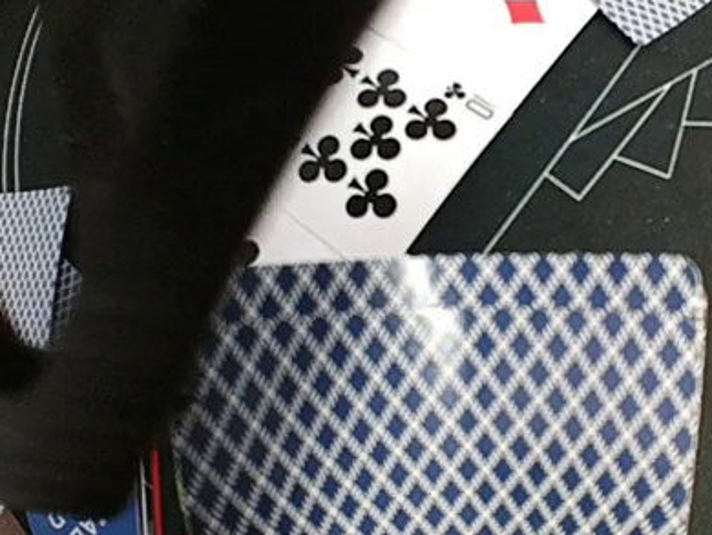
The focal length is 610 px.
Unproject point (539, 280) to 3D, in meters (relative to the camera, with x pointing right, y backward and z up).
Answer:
(0.018, -0.058, -0.001)

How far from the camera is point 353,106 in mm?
171

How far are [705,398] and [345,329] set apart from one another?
0.386 feet

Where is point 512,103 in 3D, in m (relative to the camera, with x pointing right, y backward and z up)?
(0.043, -0.162, 0.045)

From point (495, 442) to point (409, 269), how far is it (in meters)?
0.020

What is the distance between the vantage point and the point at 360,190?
0.543 feet

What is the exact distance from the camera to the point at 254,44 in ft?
0.095

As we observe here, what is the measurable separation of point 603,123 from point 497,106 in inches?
1.18

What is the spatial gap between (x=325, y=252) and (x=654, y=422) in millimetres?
117

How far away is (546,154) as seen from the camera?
15.7 cm

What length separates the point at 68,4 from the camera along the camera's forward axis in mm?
80

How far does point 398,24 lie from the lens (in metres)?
0.175

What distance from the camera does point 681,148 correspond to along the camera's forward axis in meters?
0.149

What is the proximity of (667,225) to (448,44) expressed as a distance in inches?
3.19

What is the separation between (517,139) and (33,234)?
0.521 ft

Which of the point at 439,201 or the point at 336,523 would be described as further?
the point at 439,201

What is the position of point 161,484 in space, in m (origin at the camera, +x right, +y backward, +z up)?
(-0.056, -0.161, -0.060)

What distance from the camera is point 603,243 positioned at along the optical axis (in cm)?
14.9

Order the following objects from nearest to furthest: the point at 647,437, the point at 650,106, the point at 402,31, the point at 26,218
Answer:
the point at 647,437
the point at 650,106
the point at 402,31
the point at 26,218

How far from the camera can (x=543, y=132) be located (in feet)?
0.522

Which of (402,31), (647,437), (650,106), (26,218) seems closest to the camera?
(647,437)

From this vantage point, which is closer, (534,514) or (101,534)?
(534,514)

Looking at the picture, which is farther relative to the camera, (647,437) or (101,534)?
(101,534)
